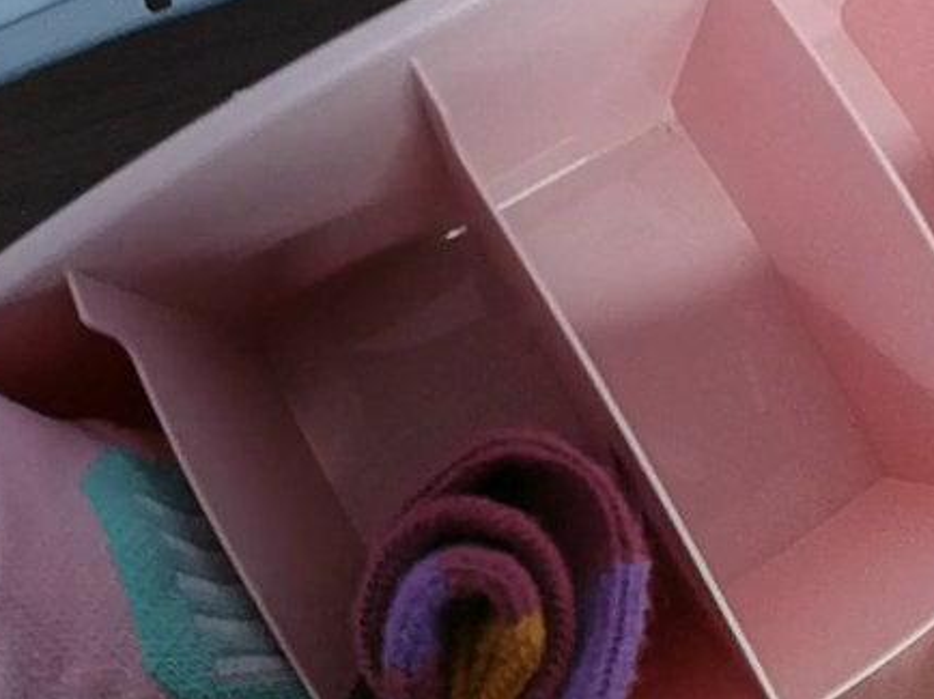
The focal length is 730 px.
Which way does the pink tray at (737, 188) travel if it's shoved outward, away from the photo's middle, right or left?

Right

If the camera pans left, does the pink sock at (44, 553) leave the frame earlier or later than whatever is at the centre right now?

Later

